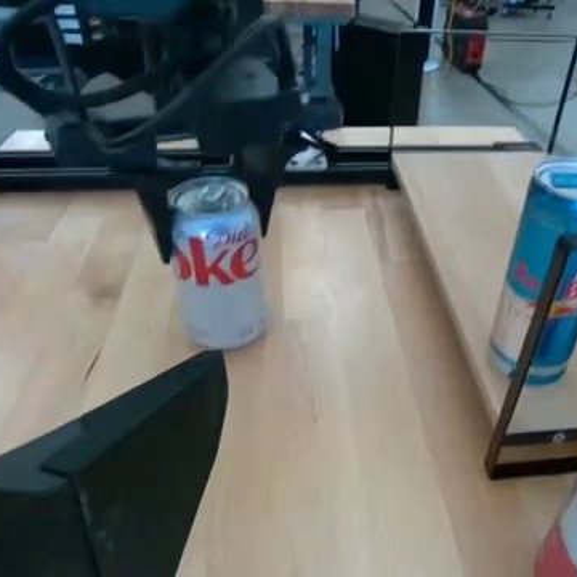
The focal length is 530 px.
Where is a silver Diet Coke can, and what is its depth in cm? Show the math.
Pixel: (218, 263)
Opposite edges: (172, 264), (260, 260)
Size in the image = sqrt((260 - 172)^2 + (264 - 260)^2) = 88 px
Actual size ≈ 6.0 cm
Depth = focal length * actual size / size in the image = 530 * 6.0 / 88 = 36.1 cm
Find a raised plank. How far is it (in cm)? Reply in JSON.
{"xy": [451, 255], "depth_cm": 45.3}
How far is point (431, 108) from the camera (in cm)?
316.2
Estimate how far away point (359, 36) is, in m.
2.363
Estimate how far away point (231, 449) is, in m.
0.341
